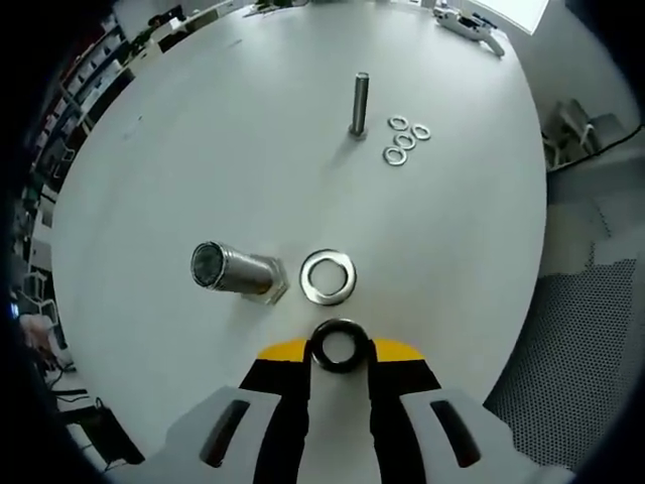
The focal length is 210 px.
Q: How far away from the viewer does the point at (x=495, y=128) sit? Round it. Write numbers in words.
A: Seventeen centimetres
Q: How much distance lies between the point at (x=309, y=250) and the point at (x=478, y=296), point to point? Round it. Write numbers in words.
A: Thirteen centimetres
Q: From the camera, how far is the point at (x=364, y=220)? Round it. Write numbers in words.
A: Fourteen centimetres
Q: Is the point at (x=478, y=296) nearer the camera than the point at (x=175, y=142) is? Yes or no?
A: Yes
